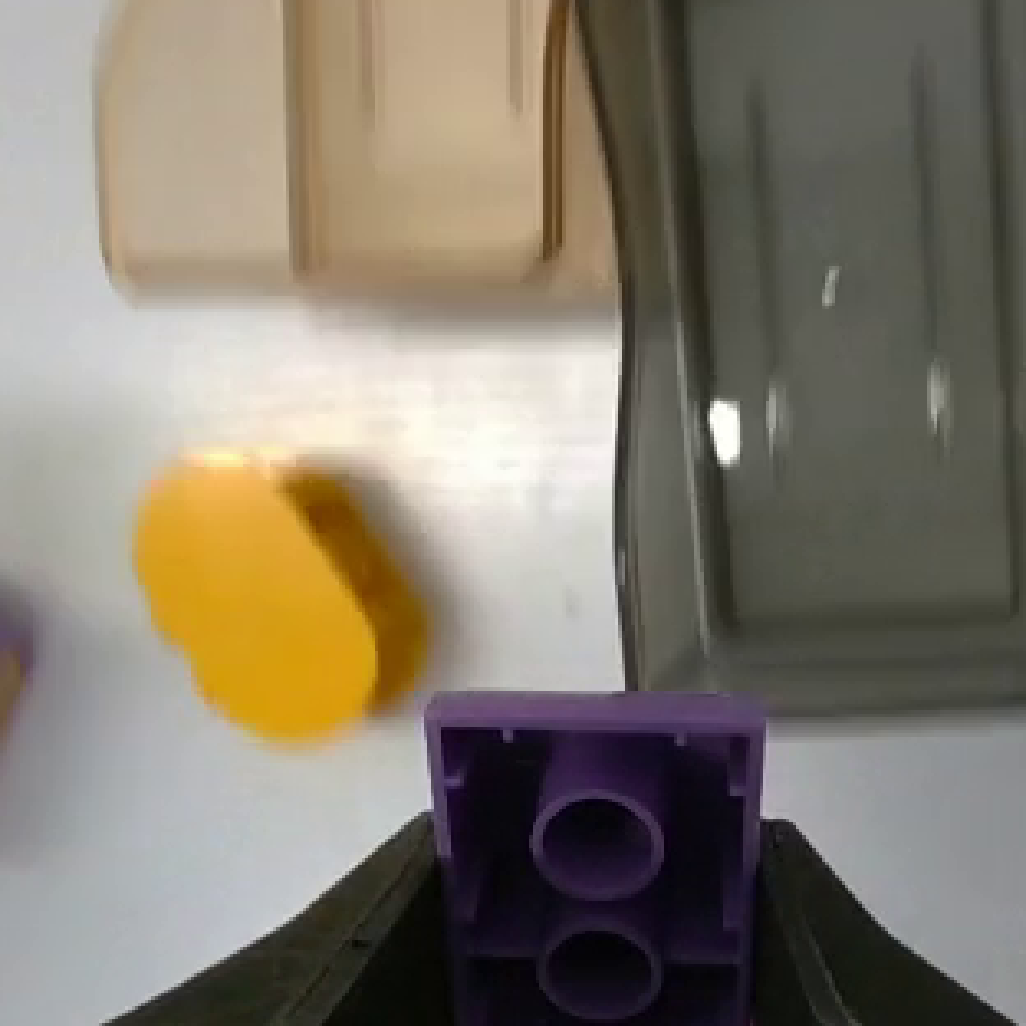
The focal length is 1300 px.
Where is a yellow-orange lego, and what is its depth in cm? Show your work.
Pixel: (291, 616)
Endpoints: (186, 461), (358, 719)
Size in pixels = √((358 - 186)² + (719 - 461)²) = 310 px
True size ≈ 6.1 cm
Depth = focal length · true size / size in pixels = 1300 · 6.1 / 310 = 25.6 cm
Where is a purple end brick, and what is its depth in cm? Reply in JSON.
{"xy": [593, 813], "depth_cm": 13.0}
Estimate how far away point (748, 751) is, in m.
0.12
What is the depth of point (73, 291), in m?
0.28
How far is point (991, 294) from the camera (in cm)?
25.2
